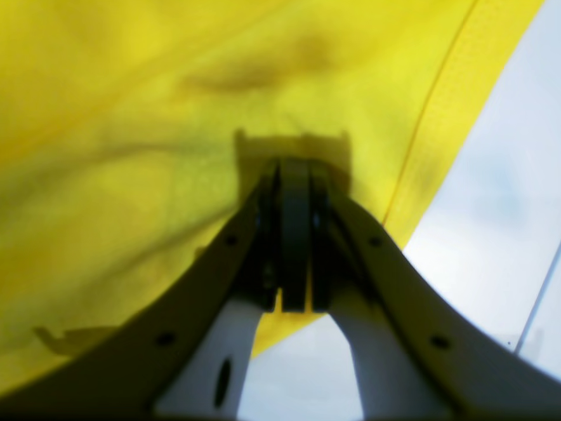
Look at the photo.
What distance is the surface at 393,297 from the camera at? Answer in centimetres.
6.6 centimetres.
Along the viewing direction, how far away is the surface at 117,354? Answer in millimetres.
57 millimetres.
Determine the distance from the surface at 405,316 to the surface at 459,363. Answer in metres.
0.012 metres.
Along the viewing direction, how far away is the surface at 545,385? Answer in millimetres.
49 millimetres.
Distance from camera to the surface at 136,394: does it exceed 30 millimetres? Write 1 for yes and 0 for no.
1
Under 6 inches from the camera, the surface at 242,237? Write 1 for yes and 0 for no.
1
